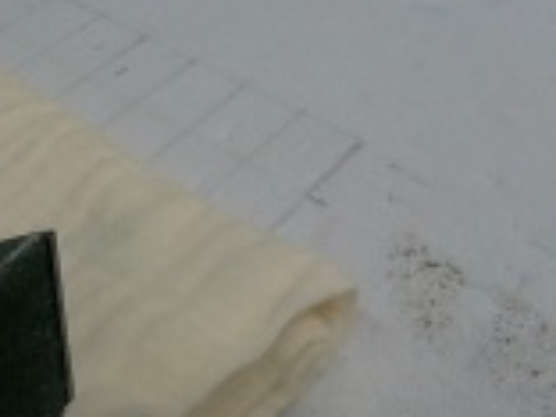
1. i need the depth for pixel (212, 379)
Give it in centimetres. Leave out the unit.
12.8
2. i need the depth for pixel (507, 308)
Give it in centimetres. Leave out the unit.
16.5
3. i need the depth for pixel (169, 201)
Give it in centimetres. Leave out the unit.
16.0
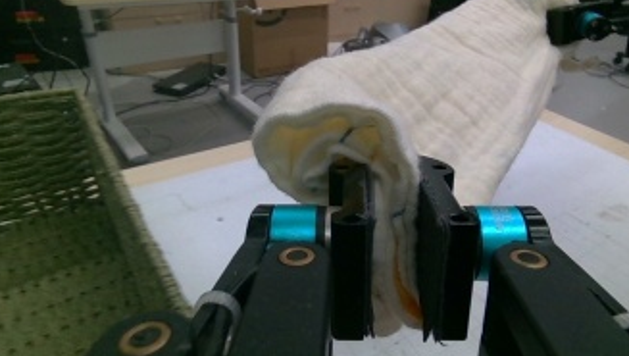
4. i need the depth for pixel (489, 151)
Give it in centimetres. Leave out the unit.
17.2
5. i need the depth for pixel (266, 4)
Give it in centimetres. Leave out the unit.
227.3
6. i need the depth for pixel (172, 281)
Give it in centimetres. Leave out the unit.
19.2
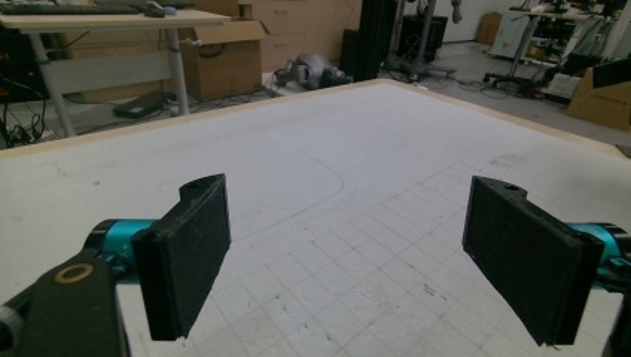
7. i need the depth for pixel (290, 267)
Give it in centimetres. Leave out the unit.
21.5
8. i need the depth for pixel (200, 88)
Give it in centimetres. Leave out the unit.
227.8
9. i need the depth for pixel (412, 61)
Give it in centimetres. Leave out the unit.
336.9
